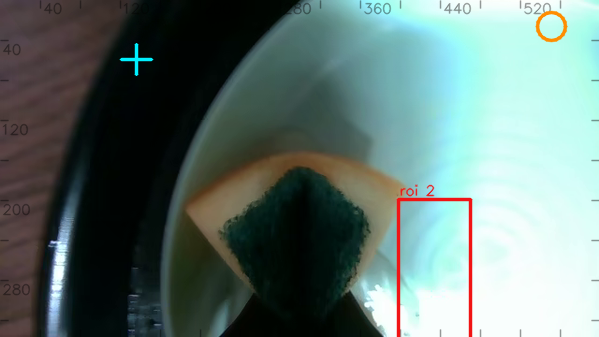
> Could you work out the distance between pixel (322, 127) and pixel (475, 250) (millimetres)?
66
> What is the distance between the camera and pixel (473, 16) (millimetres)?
85
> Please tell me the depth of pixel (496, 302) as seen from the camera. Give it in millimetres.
104
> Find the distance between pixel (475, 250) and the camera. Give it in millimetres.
100
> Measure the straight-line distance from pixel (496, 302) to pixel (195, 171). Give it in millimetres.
108
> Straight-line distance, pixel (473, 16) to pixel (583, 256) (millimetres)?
88
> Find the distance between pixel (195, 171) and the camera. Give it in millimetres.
84
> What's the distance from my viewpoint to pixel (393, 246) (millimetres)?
98
